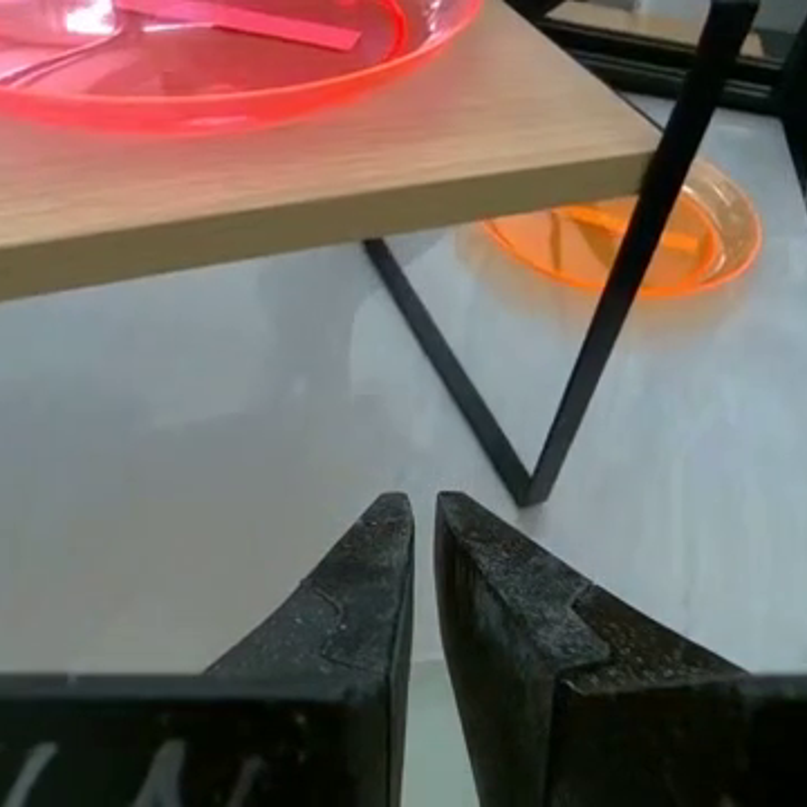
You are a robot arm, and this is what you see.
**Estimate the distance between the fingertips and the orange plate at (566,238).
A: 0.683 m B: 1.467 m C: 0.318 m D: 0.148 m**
C: 0.318 m

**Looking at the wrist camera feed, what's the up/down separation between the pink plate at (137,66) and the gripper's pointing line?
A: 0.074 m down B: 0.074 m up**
B: 0.074 m up

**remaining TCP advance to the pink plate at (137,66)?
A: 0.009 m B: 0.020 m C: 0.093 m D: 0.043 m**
C: 0.093 m

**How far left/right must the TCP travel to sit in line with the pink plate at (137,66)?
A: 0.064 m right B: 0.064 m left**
B: 0.064 m left

